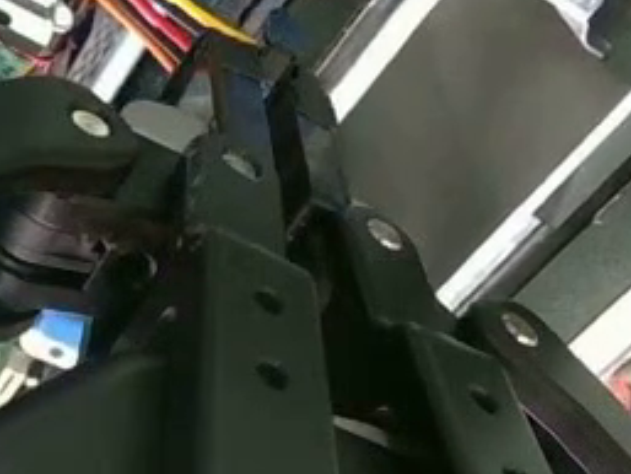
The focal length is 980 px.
In the real scene, point (232, 165) and point (155, 308) are separated by 3 cm, point to point.
In the depth comparison of point (141, 256) and point (128, 364), the closer one is point (128, 364).
From the viewpoint of this photo, point (138, 435) is 8 cm away.
In terms of distance to the camera, between point (155, 308) and point (232, 165) the larger belongs to point (232, 165).
A string stretched from point (128, 364) to point (610, 40) would measure 12 cm.
Point (610, 40) has a depth from the camera of 17 cm.
Along the camera's viewing axis, point (79, 170) is 11 cm out.
